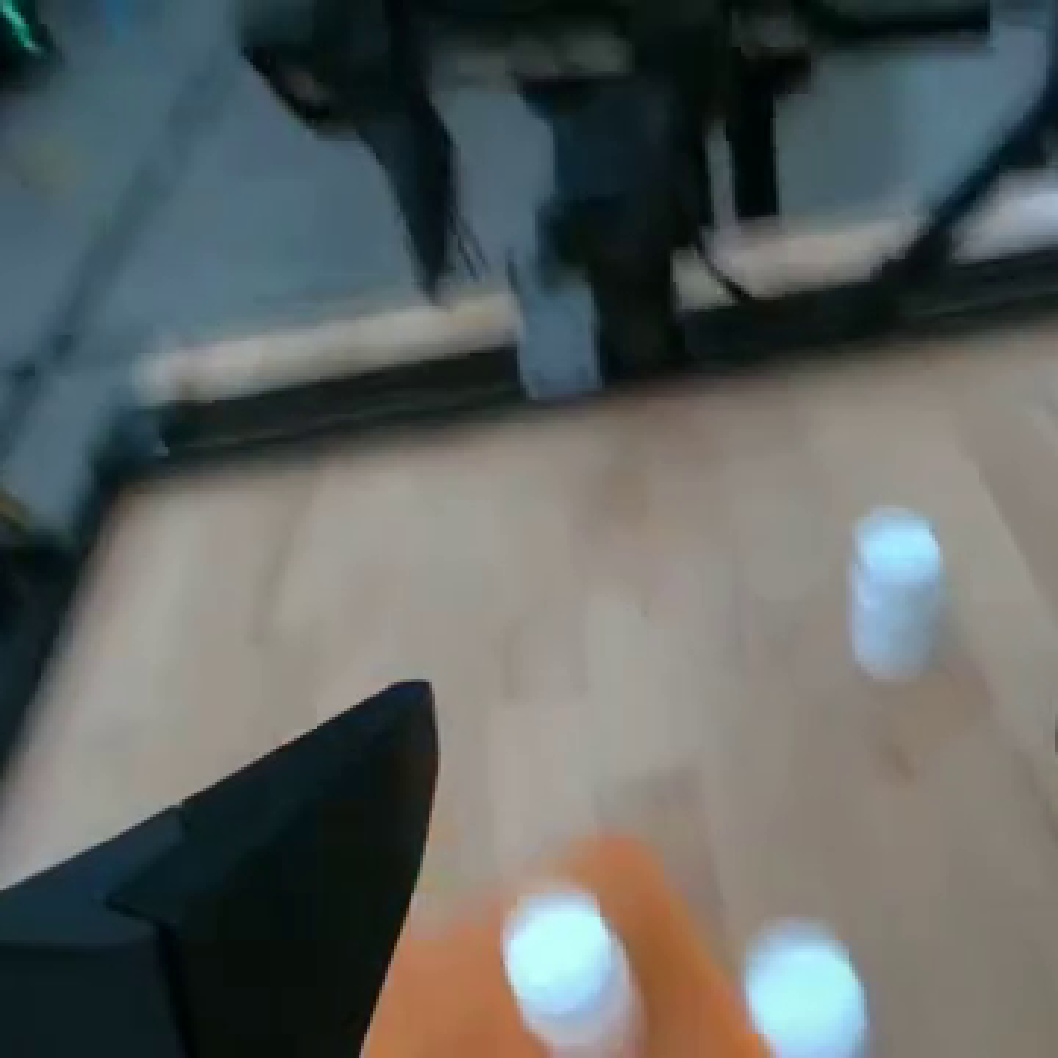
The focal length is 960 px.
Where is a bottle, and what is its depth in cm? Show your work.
Location: (565, 956)
Edges: (515, 994), (628, 961)
Size in the image = √((628 − 515)² + (994 − 961)²) = 118 px
Real size ≈ 3.9 cm
Distance = focal length × real size / size in the image = 960 × 3.9 / 118 = 31.7 cm
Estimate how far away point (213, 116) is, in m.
3.626
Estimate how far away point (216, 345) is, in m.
0.736
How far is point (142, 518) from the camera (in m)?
0.608
